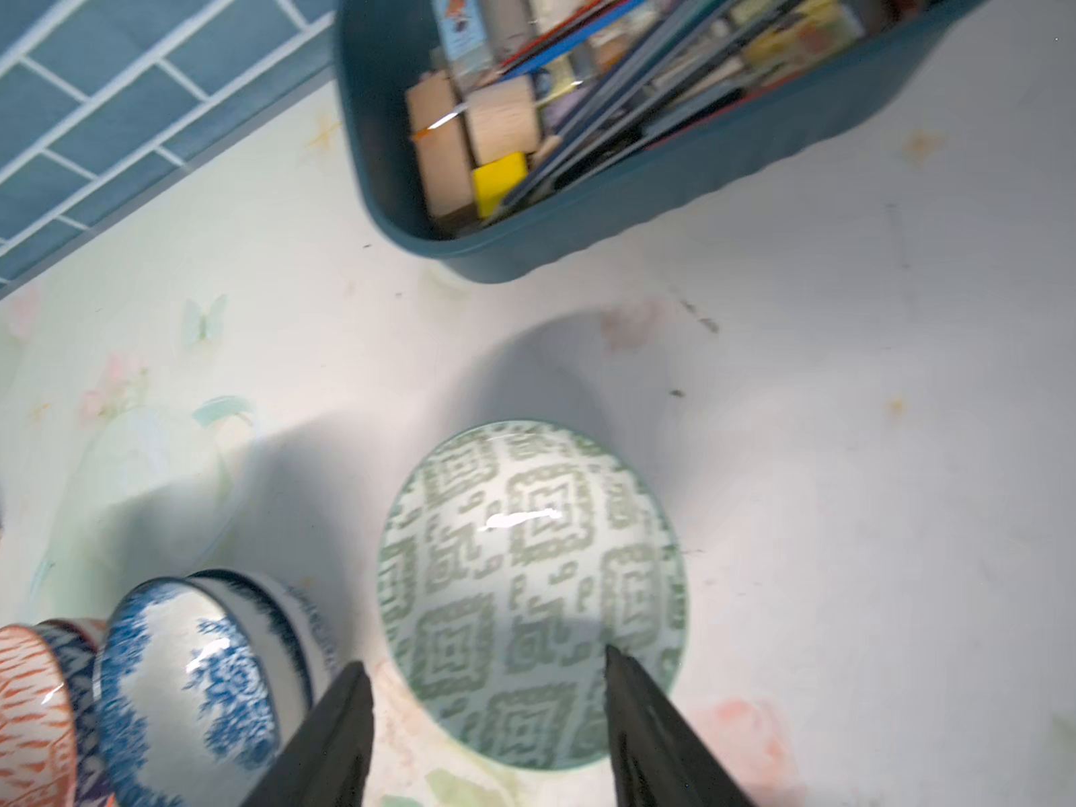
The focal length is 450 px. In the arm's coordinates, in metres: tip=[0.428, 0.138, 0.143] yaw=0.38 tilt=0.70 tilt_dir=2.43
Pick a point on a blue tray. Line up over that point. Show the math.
Blue tray: at (594, 223)
Going straight down, the gripper lands at: (578, 574)
Gap right in the image ≈ 0.015 m
Gap up in the image ≈ 0.148 m
Image right, in the arm's axes = (cos(yaw), sin(yaw)) = (cos(0.38), sin(0.38)) = (0.929, 0.371)
Image up, in the arm's axes = (-sin(yaw), cos(yaw)) = (-0.371, 0.929)
Move = gap right · image right + gap up · image up = 0.015 · (0.929, 0.371) + 0.148 · (-0.371, 0.929) = (-0.041, 0.143) m
Goal = tip + move = (0.428, 0.138) + (-0.041, 0.143) = (0.387, 0.281) m
Length of the move = √((-0.041)² + 0.143²) = 0.149 m
Lined up already (within 0.02 m)? 0.149 ≥ 0.02, so no
